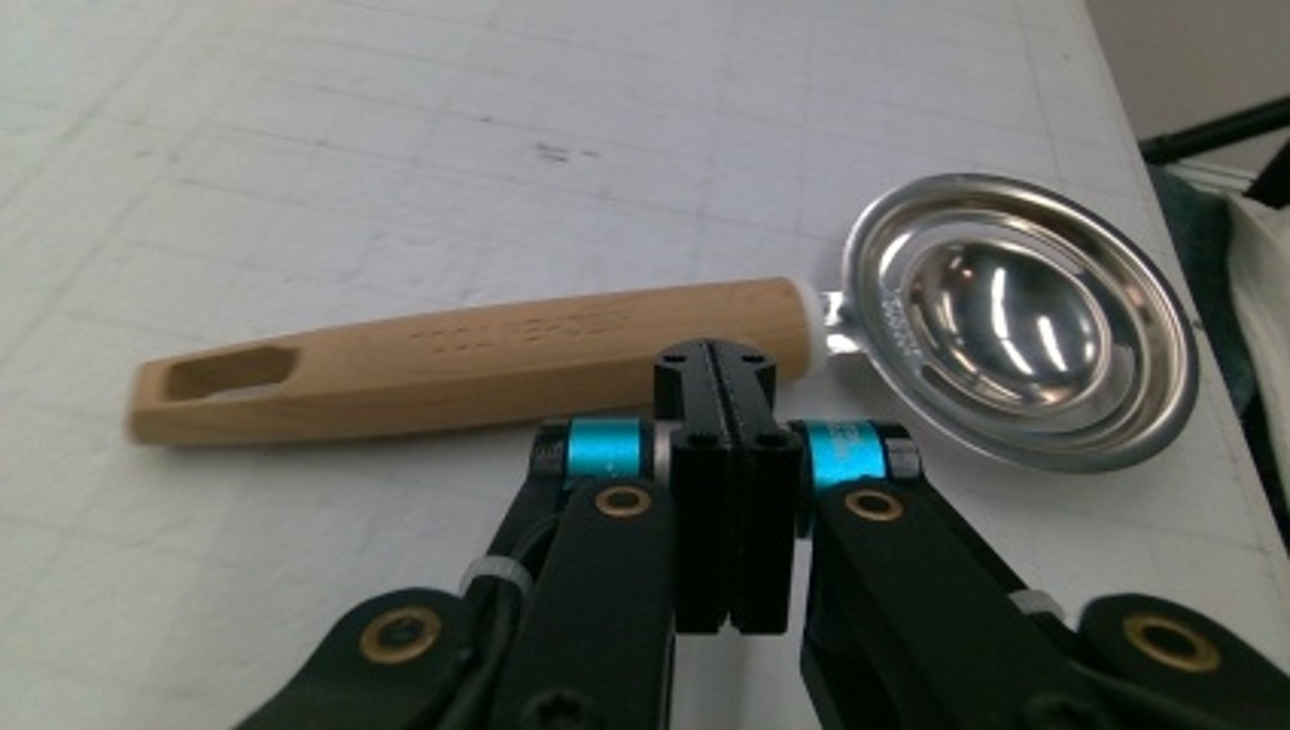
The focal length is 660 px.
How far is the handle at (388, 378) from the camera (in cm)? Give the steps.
Real span ≈ 12.1 cm
Edges: (129, 410), (824, 325)
Apparent span = √((824 - 129)² + (410 - 325)²) = 700 px
Depth = focal length × real span / apparent span = 660 × 12.1 / 700 = 11.4 cm
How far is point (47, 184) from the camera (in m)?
0.146
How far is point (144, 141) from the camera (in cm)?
15.6
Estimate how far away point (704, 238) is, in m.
0.155
